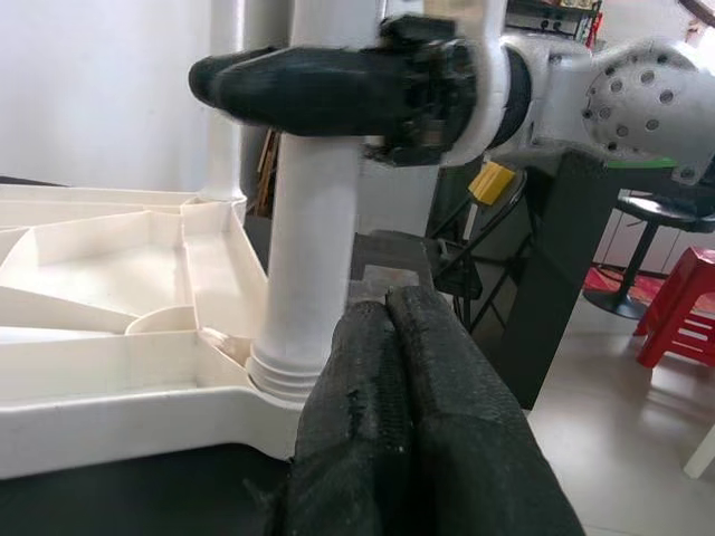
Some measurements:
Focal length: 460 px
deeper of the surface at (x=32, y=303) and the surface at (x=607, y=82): the surface at (x=32, y=303)
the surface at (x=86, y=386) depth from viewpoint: 23.9 cm
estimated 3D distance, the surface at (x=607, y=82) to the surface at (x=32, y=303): 35.6 cm
